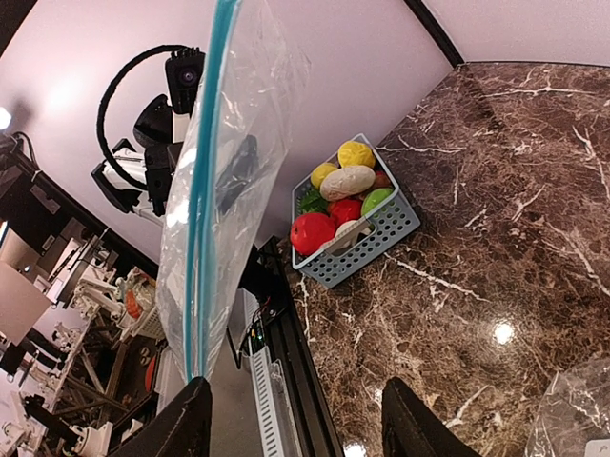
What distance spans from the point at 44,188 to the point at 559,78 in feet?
3.860

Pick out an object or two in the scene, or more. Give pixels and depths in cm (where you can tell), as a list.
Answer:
- zipper [203,190]
- basket [376,242]: 49.5 cm

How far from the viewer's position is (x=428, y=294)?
39.4cm

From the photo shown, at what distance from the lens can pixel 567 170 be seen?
0.321 m

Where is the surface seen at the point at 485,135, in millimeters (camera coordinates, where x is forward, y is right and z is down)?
(490, 332, -164)

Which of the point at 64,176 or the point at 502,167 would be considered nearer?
the point at 502,167

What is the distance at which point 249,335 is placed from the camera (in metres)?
0.644

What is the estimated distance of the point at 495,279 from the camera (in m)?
0.330

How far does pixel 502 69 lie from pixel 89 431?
147.4 cm

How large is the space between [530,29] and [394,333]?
25.07 inches

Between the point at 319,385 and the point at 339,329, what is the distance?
0.294ft

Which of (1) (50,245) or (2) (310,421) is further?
(1) (50,245)

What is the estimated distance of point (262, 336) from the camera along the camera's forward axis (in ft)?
1.990

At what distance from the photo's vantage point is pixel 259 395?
494mm

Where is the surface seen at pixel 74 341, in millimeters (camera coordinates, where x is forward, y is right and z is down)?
(3007, -2540, 1289)

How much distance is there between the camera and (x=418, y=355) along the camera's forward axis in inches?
13.60

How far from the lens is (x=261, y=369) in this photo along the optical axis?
0.536m

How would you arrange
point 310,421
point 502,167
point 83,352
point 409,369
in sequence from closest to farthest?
point 409,369 → point 310,421 → point 502,167 → point 83,352
